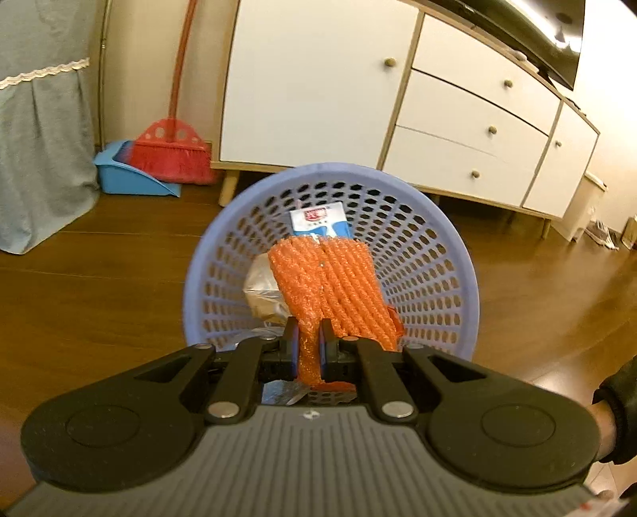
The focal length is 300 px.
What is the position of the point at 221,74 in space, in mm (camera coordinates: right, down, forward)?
(-185, -364, 502)

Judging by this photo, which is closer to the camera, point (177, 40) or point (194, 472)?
point (194, 472)

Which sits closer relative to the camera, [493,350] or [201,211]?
[493,350]

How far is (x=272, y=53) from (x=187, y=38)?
0.327 metres

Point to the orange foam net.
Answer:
[327,286]

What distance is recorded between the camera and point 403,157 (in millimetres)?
694

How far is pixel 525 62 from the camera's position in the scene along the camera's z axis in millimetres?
622

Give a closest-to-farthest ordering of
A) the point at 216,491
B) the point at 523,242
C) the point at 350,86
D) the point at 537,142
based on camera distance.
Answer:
the point at 216,491 → the point at 350,86 → the point at 537,142 → the point at 523,242

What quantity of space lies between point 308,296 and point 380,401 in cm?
9.4

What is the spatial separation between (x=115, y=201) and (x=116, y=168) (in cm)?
8.6

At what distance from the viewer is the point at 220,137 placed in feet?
1.909

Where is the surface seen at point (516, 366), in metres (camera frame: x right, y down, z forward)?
(0.402, 0.220, 0.456)

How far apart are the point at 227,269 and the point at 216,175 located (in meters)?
0.592

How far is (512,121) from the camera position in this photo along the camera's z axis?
0.673m

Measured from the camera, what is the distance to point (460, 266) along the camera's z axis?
214 millimetres

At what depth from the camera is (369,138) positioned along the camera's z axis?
2.118ft

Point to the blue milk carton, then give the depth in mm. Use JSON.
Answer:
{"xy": [318, 221], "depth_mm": 259}

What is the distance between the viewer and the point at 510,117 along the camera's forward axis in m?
0.663

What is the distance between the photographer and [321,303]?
155 millimetres
